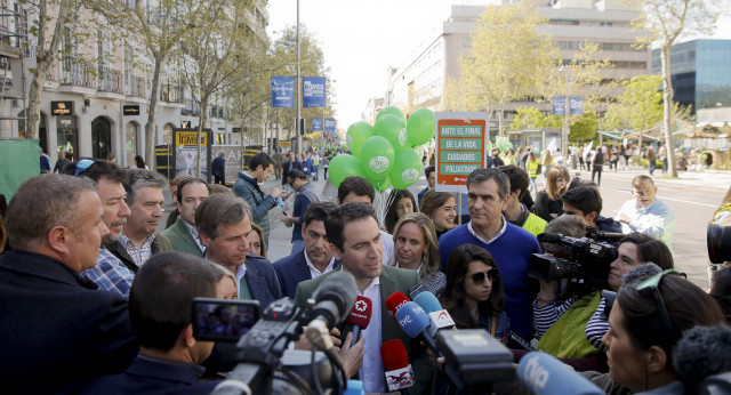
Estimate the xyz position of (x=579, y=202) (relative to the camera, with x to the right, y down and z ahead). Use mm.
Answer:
(1972, 47, 4922)

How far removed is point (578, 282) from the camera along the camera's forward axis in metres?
3.25

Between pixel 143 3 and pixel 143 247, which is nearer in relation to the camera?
pixel 143 247

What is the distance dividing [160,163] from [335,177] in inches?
533

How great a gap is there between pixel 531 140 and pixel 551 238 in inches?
1764

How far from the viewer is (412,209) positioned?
21.2ft

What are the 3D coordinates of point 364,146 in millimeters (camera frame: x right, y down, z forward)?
(-8, -715, 7520)

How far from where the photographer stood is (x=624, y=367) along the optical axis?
190cm

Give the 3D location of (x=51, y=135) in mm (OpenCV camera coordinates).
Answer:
(-13282, -2637, 22641)

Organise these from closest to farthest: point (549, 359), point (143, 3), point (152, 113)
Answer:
point (549, 359), point (152, 113), point (143, 3)

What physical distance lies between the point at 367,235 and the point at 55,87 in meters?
23.4

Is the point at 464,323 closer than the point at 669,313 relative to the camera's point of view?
No

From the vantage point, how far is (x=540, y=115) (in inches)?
2564

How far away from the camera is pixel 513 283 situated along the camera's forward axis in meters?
3.80

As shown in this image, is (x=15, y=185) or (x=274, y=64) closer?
(x=15, y=185)

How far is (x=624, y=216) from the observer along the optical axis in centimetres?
634

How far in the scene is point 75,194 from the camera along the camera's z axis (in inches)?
84.3

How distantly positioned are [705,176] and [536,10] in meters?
24.9

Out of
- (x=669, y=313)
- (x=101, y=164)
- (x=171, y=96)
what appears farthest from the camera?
(x=171, y=96)

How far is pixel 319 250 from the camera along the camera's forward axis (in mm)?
4223

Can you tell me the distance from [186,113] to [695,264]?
35.6 meters

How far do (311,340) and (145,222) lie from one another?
291 centimetres

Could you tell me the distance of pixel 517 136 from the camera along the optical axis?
175ft
